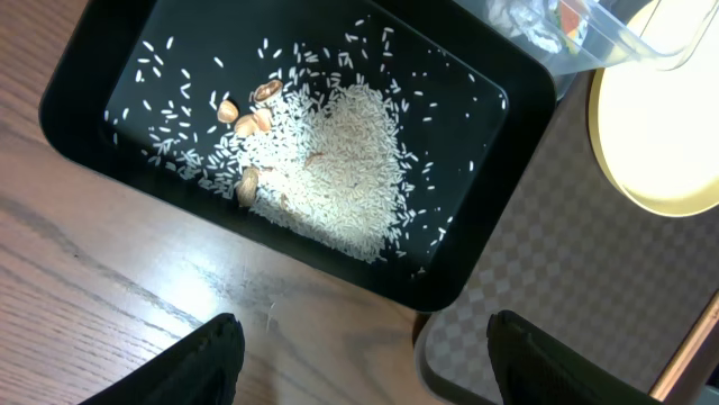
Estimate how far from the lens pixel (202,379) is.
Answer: about 73 mm
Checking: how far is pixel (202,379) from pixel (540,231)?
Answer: about 297 mm
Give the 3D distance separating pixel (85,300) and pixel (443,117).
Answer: about 280 mm
